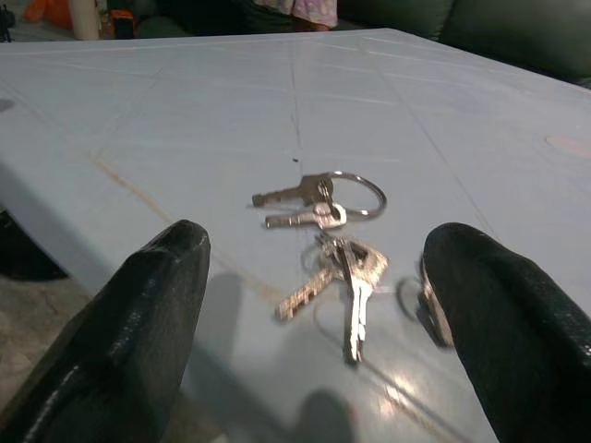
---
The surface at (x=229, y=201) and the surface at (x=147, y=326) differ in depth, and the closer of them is the surface at (x=147, y=326).
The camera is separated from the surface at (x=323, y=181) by 20 centimeters.
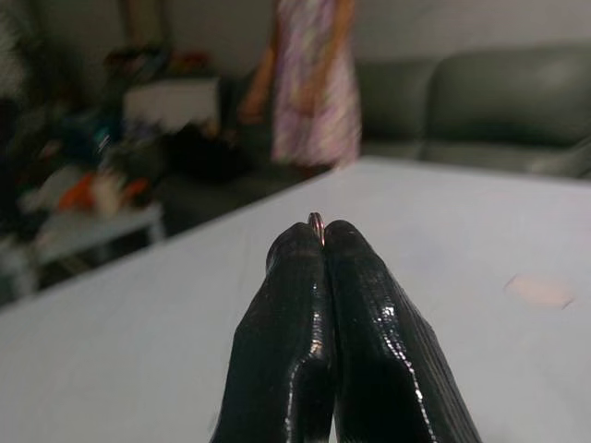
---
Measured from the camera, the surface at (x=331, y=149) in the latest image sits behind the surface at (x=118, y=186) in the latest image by 18 centimeters.
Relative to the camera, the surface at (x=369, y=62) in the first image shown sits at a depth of 47 centimeters.
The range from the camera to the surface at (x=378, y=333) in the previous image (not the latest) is 13 centimeters.
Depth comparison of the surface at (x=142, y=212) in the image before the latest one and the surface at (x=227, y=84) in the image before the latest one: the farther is the surface at (x=227, y=84) in the image before the latest one.
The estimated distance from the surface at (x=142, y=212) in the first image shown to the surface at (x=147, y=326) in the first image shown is 11 centimeters.
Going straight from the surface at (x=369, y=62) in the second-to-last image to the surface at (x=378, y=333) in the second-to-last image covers 41 centimeters.
